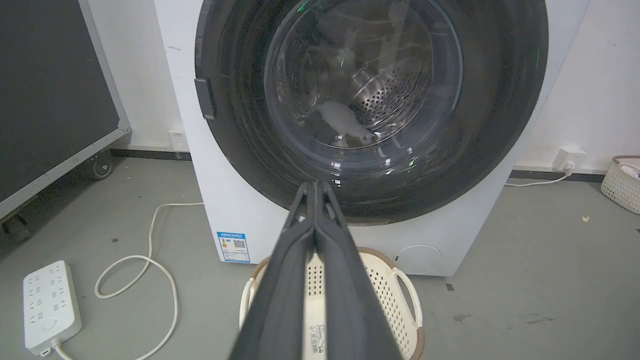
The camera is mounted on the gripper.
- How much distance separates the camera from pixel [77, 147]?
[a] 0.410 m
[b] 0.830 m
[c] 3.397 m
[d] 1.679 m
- b
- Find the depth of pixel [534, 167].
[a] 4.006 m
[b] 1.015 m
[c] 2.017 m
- b
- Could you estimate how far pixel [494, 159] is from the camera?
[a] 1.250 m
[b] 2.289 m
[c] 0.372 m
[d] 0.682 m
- c
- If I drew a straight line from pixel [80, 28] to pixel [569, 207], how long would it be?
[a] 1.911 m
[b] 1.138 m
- a
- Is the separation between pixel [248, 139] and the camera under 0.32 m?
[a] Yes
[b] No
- b
